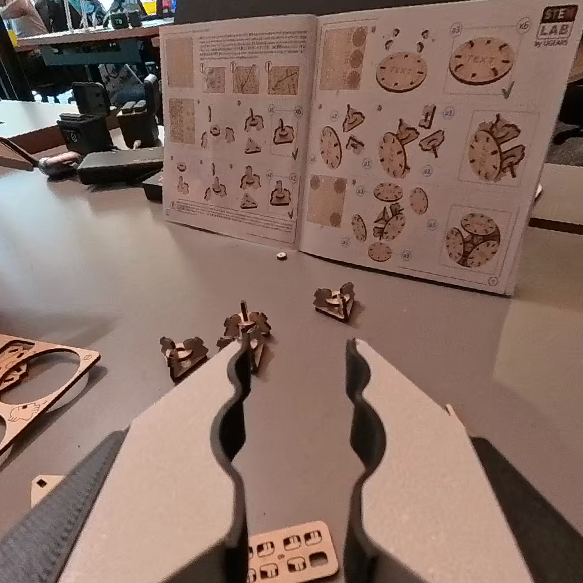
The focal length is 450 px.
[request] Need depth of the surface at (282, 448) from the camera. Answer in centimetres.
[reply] 22.2 cm
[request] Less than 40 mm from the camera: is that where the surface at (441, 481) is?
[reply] No
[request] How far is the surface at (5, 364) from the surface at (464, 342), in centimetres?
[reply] 30.8 cm
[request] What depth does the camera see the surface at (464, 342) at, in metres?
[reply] 0.281 m
